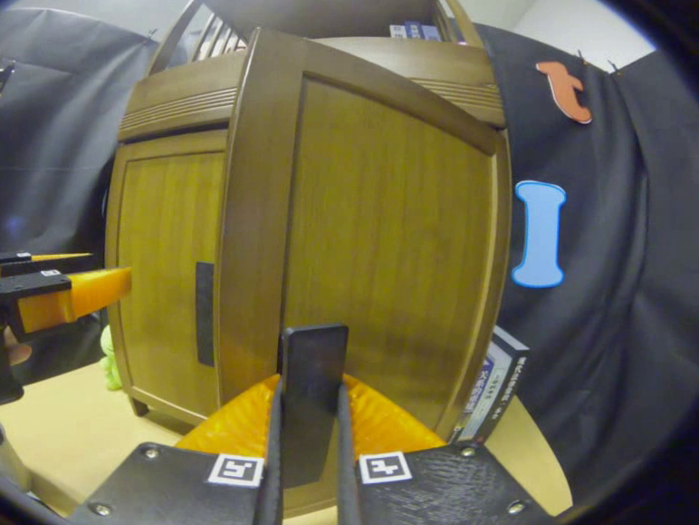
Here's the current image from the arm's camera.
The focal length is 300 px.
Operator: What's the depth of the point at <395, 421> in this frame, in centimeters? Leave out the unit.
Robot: 10
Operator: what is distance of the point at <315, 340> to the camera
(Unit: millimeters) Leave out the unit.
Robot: 127
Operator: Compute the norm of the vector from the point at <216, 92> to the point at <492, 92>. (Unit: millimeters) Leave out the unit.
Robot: 354
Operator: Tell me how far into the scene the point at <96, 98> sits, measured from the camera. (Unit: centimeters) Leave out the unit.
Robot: 49
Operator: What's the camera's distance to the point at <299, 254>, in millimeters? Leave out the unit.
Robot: 157
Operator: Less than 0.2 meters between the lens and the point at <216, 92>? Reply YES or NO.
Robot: NO.
